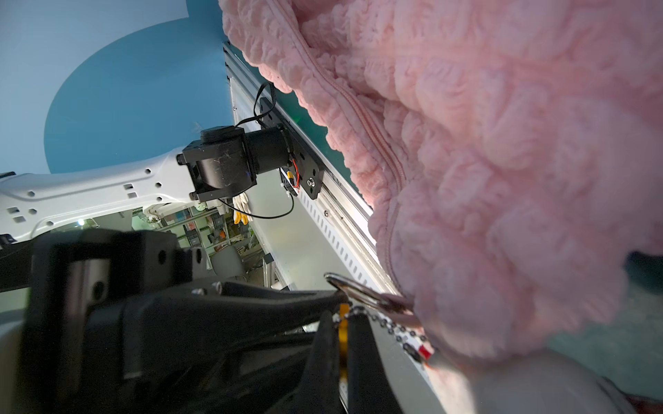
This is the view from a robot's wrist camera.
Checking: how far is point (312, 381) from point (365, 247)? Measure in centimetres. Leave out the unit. 23.9
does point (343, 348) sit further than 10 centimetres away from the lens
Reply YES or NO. NO.
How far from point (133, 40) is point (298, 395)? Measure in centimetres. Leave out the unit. 63.2
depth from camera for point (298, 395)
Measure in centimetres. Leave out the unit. 6.2
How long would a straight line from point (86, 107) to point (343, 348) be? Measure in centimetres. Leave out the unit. 69.1
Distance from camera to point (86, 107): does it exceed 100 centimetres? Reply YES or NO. NO.
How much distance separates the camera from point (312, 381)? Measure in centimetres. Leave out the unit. 6.5
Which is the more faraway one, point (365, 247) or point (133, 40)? point (133, 40)
